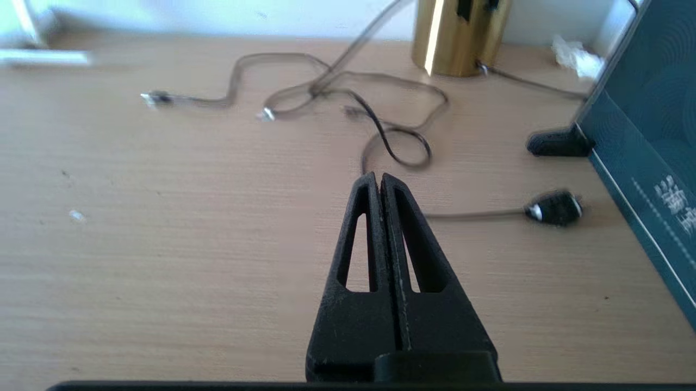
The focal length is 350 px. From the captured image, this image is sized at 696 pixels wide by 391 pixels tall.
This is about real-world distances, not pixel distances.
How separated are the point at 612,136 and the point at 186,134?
442 millimetres

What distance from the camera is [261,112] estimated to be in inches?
16.69

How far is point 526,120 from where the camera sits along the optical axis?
41.6 cm

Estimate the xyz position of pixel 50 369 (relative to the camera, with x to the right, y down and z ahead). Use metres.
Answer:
(-0.190, 0.112, 0.227)

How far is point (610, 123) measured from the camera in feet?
1.142

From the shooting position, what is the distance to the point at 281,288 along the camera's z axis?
0.266 metres

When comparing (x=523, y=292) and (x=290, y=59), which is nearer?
(x=523, y=292)

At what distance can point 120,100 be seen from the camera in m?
0.438

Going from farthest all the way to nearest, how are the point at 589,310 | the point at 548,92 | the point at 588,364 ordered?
the point at 548,92 → the point at 589,310 → the point at 588,364

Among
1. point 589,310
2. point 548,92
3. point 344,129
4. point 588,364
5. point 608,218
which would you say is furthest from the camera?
point 548,92

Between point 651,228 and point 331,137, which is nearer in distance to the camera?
point 651,228

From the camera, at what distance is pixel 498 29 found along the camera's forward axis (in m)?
0.447

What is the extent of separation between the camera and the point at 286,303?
25.9cm

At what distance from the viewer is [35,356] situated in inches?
9.17

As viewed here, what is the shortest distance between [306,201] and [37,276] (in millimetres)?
217

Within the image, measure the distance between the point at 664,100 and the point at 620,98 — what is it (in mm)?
51

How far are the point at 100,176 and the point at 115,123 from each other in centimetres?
9.1

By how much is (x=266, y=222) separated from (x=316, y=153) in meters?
0.100

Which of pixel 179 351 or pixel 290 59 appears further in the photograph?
pixel 290 59

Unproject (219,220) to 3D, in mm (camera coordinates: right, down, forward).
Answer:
(-112, 22, 310)

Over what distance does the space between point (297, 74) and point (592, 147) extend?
366mm

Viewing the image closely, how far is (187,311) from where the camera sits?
254 mm

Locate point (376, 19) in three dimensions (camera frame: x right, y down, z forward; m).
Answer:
(0.044, -0.270, 0.543)
